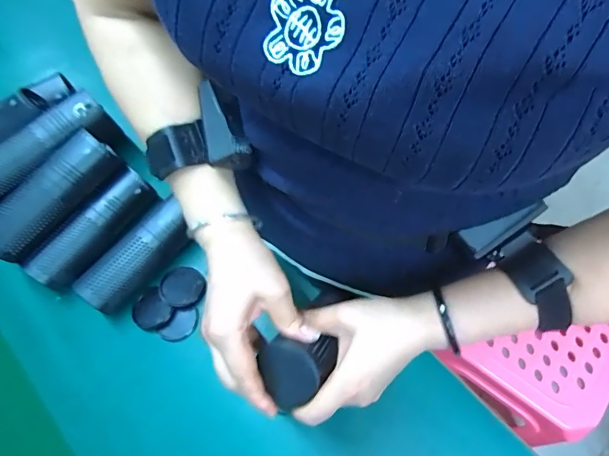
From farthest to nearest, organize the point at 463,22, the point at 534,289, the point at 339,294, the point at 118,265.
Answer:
the point at 118,265 > the point at 339,294 > the point at 534,289 > the point at 463,22

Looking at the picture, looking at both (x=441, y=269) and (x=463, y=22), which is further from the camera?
(x=441, y=269)

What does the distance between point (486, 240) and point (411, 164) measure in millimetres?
166

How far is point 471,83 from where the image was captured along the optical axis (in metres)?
0.148

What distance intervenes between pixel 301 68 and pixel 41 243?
1.478ft

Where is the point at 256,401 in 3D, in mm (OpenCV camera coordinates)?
(-35, 132, 323)

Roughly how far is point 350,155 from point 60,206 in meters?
0.424

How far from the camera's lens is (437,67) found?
151 millimetres

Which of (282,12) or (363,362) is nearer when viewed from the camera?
(282,12)

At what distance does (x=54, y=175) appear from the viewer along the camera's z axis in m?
0.490

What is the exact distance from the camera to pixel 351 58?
0.172m

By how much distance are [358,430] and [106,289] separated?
313mm

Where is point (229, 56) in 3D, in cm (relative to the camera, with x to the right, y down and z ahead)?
(-3.4, -7.9, 19.7)

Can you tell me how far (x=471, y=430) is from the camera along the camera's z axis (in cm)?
42.3

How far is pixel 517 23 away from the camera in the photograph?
0.137 metres

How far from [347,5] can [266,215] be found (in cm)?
23.1

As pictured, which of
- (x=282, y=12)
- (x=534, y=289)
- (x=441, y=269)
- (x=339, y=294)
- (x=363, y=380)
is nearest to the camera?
(x=282, y=12)

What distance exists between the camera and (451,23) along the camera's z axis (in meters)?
0.149

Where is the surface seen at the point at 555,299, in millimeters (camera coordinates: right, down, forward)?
(175, 50, 279)

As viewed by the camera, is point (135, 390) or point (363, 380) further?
point (135, 390)

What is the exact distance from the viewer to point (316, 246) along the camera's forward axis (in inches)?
14.66

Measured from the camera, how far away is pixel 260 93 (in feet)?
0.654

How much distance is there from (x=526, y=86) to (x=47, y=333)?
562mm
